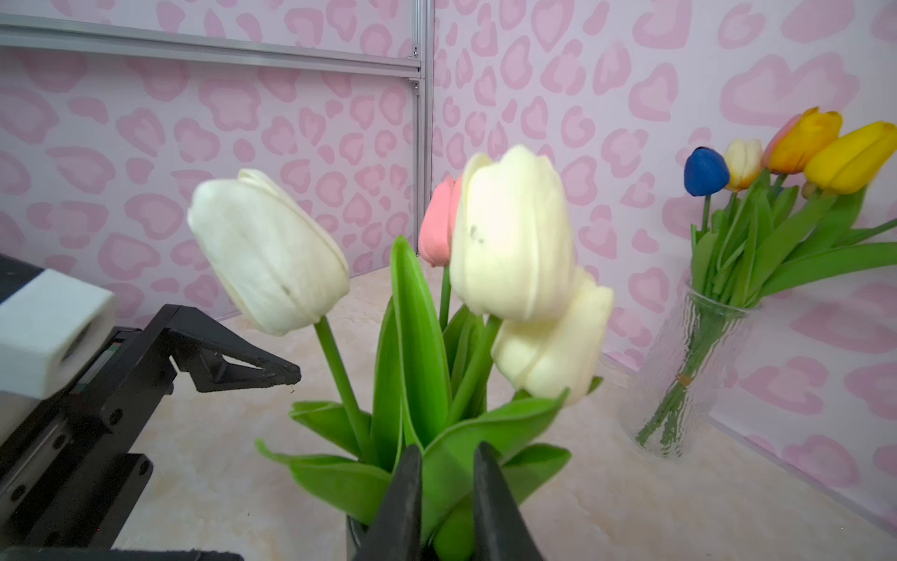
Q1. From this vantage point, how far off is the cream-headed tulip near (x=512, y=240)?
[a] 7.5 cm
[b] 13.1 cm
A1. a

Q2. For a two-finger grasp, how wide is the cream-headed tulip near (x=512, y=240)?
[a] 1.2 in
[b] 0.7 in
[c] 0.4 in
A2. a

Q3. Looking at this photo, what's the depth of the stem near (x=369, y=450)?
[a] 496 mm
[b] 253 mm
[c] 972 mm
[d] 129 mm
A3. d

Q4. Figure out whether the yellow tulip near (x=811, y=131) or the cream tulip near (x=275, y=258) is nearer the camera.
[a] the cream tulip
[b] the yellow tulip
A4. a

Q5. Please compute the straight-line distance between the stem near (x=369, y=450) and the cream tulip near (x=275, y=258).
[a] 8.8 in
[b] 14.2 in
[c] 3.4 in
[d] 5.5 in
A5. c

